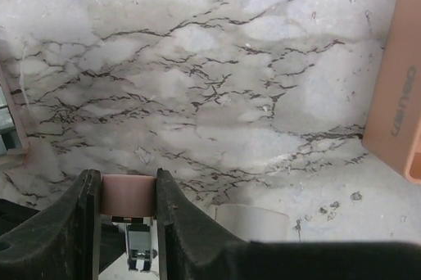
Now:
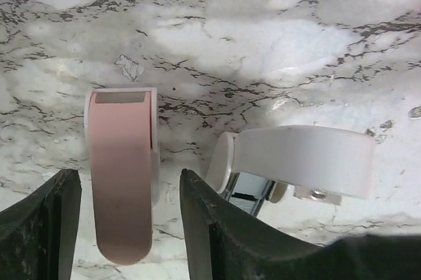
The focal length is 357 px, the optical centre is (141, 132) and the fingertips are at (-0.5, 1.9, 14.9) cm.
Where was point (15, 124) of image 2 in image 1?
[61, 190]
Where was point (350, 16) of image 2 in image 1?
[297, 127]
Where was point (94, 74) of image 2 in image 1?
[120, 158]
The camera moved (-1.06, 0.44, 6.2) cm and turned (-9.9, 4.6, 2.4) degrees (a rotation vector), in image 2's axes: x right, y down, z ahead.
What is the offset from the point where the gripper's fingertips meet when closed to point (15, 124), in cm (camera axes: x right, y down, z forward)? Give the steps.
Same point in image 1: (61, 190)
Lens distortion: small
Without the rotation = (61, 190) rotated by (9.9, -4.6, -2.4) degrees = (33, 132)
Parallax in x = 33 - 15 = 18 px
Pixels from centre = 33 - 141 = -108 px
Depth = (focal length * move right - pixels from centre * move ahead) / parallax = (357 * (-1.06) - (-108) * 6.2) / 18 = (-378.42 - (-669.6)) / 18 = 291.18 / 18 = 16.2 cm
Right of the camera = (x - centre x) * depth / focal length = (15 - 141) * 16.2 / 357 = -5.7 cm
Down from the camera = (y - centre y) * depth / focal length = (124 - 132) * 16.2 / 357 = -0.4 cm
Offset = (right, down, depth) - fingertips = (-5.7, -0.4, 16.2) - (-0.5, 1.9, 14.9) = (-5.2, -2.3, 1.3) cm
Would the fingertips close on that exact spot? no
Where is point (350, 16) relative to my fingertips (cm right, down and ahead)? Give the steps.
Same point in image 1: (297, 127)
Lens distortion: small
Without the rotation = (297, 127) rotated by (9.9, -4.6, -2.4) degrees = (265, 60)
Parallax in x = 265 - 350 = -85 px
Pixels from centre = 265 - 141 = 124 px
Depth = (focal length * move right - pixels from centre * move ahead) / parallax = (357 * (-1.06) - 124 * 6.2) / (-85) = (-378.42 - 768.8) / (-85) = -1147.22 / (-85) = 13.5 cm
Right of the camera = (x - centre x) * depth / focal length = (350 - 141) * 13.5 / 357 = 7.9 cm
Down from the camera = (y - centre y) * depth / focal length = (16 - 132) * 13.5 / 357 = -4.4 cm
Offset = (right, down, depth) - fingertips = (7.9, -4.4, 13.5) - (-0.5, 1.9, 14.9) = (8.4, -6.3, -1.4) cm
Would the fingertips close on that exact spot? no
